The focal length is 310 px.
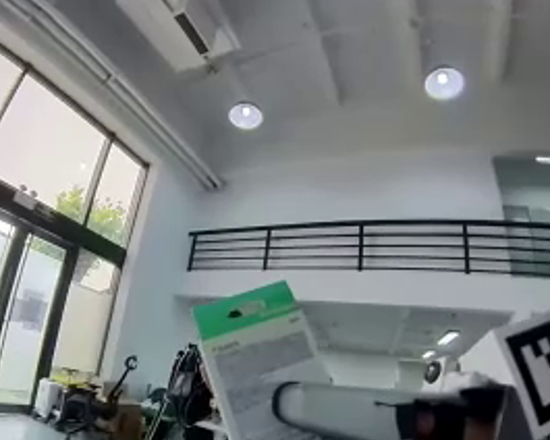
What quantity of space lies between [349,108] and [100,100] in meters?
4.116

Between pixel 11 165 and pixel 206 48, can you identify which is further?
pixel 206 48

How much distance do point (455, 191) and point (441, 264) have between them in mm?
1226

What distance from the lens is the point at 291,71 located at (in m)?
5.302

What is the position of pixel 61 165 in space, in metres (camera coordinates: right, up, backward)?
(-2.804, 0.912, -3.729)

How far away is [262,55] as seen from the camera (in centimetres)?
506.1

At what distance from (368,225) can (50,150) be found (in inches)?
184.63

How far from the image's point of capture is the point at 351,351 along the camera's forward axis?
6.359 m

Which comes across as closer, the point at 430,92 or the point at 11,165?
the point at 11,165

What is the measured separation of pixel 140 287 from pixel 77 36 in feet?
11.873

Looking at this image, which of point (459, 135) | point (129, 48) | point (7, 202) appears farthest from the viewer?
point (459, 135)

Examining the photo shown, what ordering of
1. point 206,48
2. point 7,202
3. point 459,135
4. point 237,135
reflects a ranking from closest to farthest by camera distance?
point 7,202 → point 206,48 → point 459,135 → point 237,135

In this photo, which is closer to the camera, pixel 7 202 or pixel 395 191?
pixel 7 202

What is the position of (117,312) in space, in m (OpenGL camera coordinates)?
(-2.301, -1.290, -4.060)

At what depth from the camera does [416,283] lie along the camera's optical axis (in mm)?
4441

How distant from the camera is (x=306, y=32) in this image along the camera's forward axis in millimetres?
4722

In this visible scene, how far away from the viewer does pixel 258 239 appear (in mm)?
5442

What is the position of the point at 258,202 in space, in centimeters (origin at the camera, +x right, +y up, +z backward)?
(-28.9, 31.9, -577.1)

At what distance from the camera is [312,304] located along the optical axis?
4.781 m

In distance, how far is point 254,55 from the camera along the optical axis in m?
5.065

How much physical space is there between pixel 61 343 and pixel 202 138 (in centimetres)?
454.7

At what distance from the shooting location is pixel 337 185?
5519 mm

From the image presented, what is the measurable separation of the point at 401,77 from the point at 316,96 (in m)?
1.403
